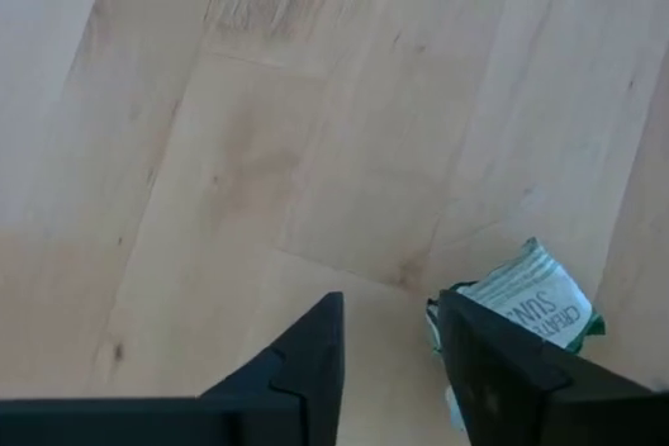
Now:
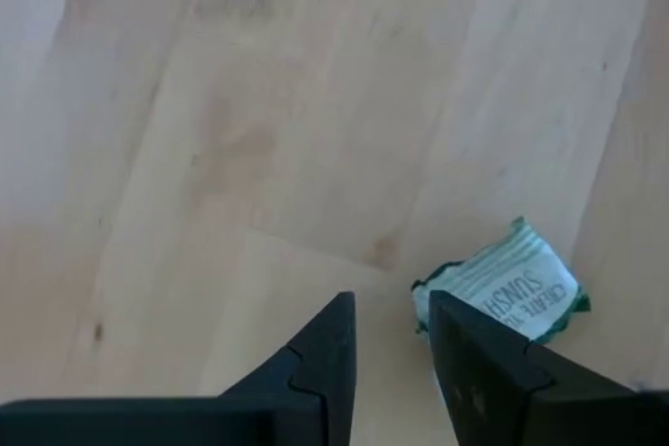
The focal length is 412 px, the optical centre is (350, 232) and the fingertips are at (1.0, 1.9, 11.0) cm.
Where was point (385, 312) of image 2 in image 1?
[404, 331]
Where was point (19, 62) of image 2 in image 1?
[41, 82]
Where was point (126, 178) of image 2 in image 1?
[145, 197]
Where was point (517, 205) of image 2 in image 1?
[543, 227]
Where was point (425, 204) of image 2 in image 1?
[448, 225]
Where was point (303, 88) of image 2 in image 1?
[325, 106]
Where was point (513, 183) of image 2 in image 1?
[539, 203]
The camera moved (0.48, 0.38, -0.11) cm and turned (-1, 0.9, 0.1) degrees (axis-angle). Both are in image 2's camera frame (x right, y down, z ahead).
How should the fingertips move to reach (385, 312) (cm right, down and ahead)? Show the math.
Match in image 1: (404, 331)
Lens distortion: small, but the parallax is too slight for a reliable depth
Estimated depth ≈ 11.8 cm
Right of the camera = (x − centre x) × depth / focal length = (385 − 350) × 11.8 / 412 = 1.0 cm
Down from the camera = (y − centre y) × depth / focal length = (312 − 232) × 11.8 / 412 = 2.3 cm
Offset = (right, down, depth) − fingertips = (1.0, 2.3, 11.8) − (1.0, 1.9, 11.0) = (0.0, 0.4, 0.8) cm
Between the fingers? maybe
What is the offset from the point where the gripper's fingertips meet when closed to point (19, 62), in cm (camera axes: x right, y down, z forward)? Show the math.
Match in image 1: (41, 82)
Lens distortion: small
Without the rotation = (41, 82) rotated by (1, -0.9, -0.1) degrees = (28, 72)
Parallax in y = 72 − 62 = 10 px
Pixels from centre = 72 − 232 = -160 px
Depth = (focal length × move down − pixels from centre × move ahead) / parallax = (412 × 0.38 − (-160) × (-0.11)) / 10 = (156.56 − 17.6) / 10 = 138.96 / 10 = 13.9 cm
Right of the camera = (x − centre x) × depth / focal length = (19 − 350) × 13.9 / 412 = -11.2 cm
Down from the camera = (y − centre y) × depth / focal length = (62 − 232) × 13.9 / 412 = -5.7 cm
Offset = (right, down, depth) − fingertips = (-11.2, -5.7, 13.9) − (1.0, 1.9, 11.0) = (-12.2, -7.6, 2.9) cm
Between the fingers? no
